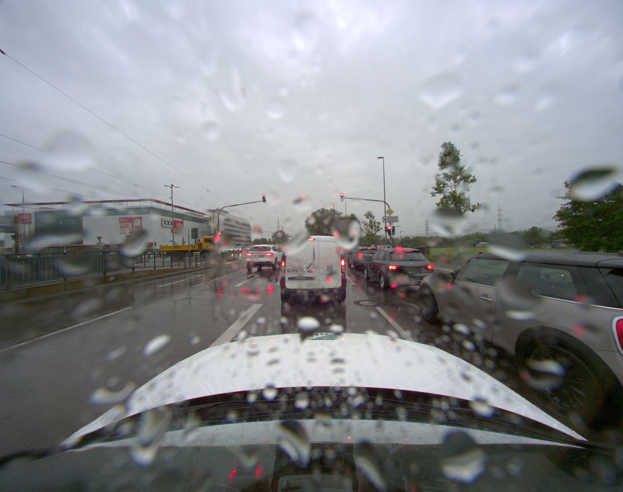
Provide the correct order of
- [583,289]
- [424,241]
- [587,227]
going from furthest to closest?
[587,227]
[424,241]
[583,289]

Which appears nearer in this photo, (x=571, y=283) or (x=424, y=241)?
(x=571, y=283)

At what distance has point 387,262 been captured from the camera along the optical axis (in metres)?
7.52

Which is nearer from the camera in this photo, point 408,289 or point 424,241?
point 408,289

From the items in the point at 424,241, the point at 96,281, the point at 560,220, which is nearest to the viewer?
the point at 96,281

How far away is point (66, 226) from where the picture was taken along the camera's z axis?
63.0 feet

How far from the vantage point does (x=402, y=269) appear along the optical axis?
24.2ft

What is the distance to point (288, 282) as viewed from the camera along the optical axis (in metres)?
5.87

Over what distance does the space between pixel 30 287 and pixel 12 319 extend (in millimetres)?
975

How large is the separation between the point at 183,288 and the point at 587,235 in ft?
141

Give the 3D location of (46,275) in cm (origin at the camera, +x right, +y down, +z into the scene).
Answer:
(-842, 96, 727)

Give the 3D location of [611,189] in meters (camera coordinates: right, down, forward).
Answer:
(33.44, -6.20, 26.36)

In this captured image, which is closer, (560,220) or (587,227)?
(587,227)

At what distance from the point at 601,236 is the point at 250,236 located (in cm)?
3935

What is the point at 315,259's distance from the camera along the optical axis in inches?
232

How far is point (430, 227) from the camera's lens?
860 inches

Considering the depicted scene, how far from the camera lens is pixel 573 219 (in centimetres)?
2941

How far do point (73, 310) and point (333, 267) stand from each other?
9130mm

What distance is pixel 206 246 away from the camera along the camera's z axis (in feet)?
102

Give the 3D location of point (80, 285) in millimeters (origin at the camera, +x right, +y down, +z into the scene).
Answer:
(-8248, 1425, 8172)

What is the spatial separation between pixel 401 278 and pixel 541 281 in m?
4.50

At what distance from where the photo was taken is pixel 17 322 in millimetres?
6490

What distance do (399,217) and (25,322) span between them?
2368 cm
